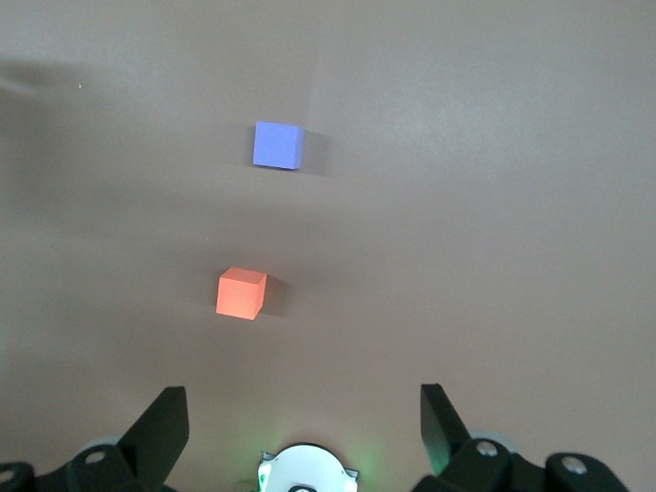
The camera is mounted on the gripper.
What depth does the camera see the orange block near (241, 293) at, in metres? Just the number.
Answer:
0.613
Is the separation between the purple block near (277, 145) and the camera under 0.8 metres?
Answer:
yes
